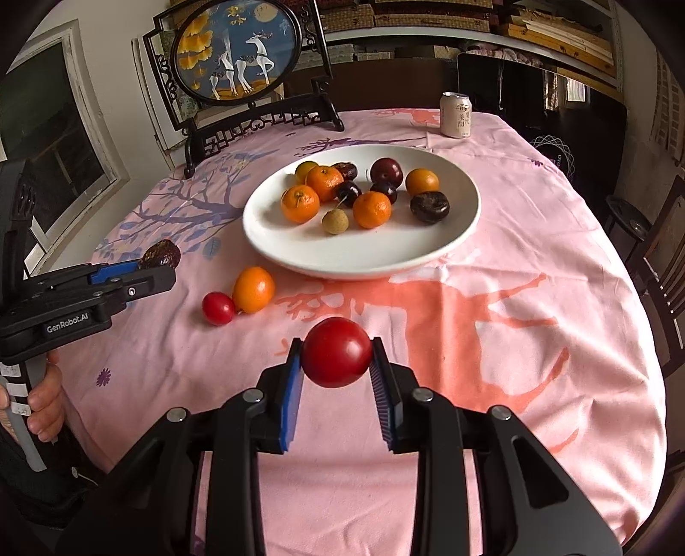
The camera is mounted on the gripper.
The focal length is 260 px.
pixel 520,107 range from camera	175 centimetres
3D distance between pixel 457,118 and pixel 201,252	49 centimetres
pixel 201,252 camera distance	29 centimetres
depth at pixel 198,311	23 centimetres
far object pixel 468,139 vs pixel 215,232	pixel 468,139
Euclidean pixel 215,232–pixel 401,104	109 centimetres
